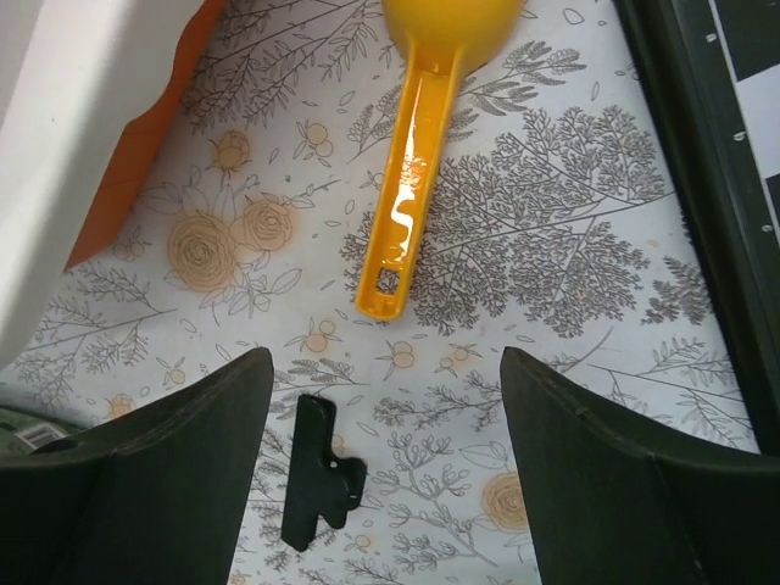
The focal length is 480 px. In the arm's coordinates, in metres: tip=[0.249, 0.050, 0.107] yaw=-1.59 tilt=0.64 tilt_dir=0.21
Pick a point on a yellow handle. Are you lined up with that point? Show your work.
Yellow handle: pixel (432, 85)
Going straight down, the gripper lands at: (420, 289)
Offset right in the image ~ 0.005 m
Offset up in the image ~ 0.093 m
Image right, in the arm's axes = (cos(yaw), sin(yaw)) = (cos(-1.59), sin(-1.59)) = (-0.019, -1.000)
Image up, in the arm's axes = (-sin(yaw), cos(yaw)) = (1.000, -0.019)
Move = offset right * image right + offset up * image up = 0.005 * (-0.019, -1.000) + 0.093 * (1.000, -0.019) = (0.093, -0.007) m
Target = tip + move = (0.249, 0.050) + (0.093, -0.007) = (0.342, 0.043) m
Distance to move = sqrt(0.093**2 + (-0.007)**2) = 0.093 m
Lined up (within 0.02 m)? 0.093 >= 0.02, so no
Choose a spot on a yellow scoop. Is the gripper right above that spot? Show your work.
Yellow scoop: pixel (445, 39)
Going straight down, the gripper lands at: (420, 289)
Offset right in the image ~ 0.012 m
Offset up in the image ~ 0.107 m
Image right, in the arm's axes = (cos(yaw), sin(yaw)) = (cos(-1.59), sin(-1.59)) = (-0.019, -1.000)
Image up, in the arm's axes = (-sin(yaw), cos(yaw)) = (1.000, -0.019)
Move = offset right * image right + offset up * image up = 0.012 * (-0.019, -1.000) + 0.107 * (1.000, -0.019) = (0.107, -0.014) m
Target = tip + move = (0.249, 0.050) + (0.107, -0.014) = (0.356, 0.036) m
Distance to move = sqrt(0.107**2 + (-0.014)**2) = 0.108 m
Lined up (within 0.02 m)? 0.108 >= 0.02, so no
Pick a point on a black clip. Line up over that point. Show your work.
Black clip: pixel (326, 484)
Going straight down, the gripper lands at: (420, 289)
Offset right in the image ~ -0.050 m
Offset up in the image ~ -0.112 m
Image right, in the arm's axes = (cos(yaw), sin(yaw)) = (cos(-1.59), sin(-1.59)) = (-0.019, -1.000)
Image up, in the arm's axes = (-sin(yaw), cos(yaw)) = (1.000, -0.019)
Move = offset right * image right + offset up * image up = -0.050 * (-0.019, -1.000) + (-0.112) * (1.000, -0.019) = (-0.111, 0.052) m
Target = tip + move = (0.249, 0.050) + (-0.111, 0.052) = (0.138, 0.102) m
Distance to move = sqrt((-0.111)**2 + 0.052**2) = 0.123 m
Lined up already (within 0.02 m)? 0.123 >= 0.02, so no
